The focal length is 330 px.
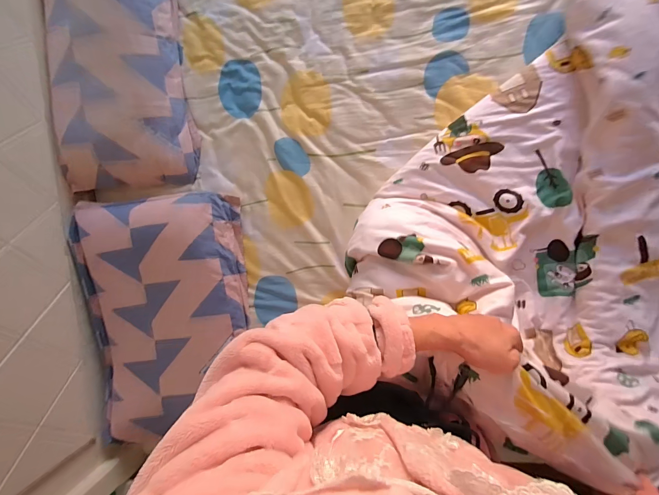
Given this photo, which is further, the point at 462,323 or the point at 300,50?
the point at 300,50

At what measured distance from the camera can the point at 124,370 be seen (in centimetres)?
88.1

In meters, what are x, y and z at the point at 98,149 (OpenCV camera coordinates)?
(-0.572, -0.241, 0.808)

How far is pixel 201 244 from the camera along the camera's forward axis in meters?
0.819

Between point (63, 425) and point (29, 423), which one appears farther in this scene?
point (63, 425)

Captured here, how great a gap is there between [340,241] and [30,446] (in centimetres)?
82.8

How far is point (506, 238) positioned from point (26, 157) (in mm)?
1126

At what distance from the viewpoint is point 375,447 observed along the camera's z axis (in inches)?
9.63

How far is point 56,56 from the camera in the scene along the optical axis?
85.8cm

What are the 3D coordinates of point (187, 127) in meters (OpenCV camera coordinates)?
(-0.375, -0.317, 0.866)

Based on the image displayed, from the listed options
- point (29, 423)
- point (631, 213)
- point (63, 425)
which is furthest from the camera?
point (63, 425)

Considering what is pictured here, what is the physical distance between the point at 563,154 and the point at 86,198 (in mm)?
1192

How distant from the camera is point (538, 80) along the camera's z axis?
68.4 cm

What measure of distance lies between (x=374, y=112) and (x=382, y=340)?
2.111ft

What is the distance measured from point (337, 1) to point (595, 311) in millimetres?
907

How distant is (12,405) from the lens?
0.687 meters

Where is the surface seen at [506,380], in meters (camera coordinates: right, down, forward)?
(0.215, 0.161, 0.397)

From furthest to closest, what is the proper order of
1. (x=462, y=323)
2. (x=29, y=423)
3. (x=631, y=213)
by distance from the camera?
(x=29, y=423), (x=631, y=213), (x=462, y=323)

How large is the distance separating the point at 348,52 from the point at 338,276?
56.4cm

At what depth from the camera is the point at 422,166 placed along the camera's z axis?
737mm

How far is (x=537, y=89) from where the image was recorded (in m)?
0.686

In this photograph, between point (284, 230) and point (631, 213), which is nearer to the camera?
point (631, 213)

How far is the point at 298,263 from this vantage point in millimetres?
870
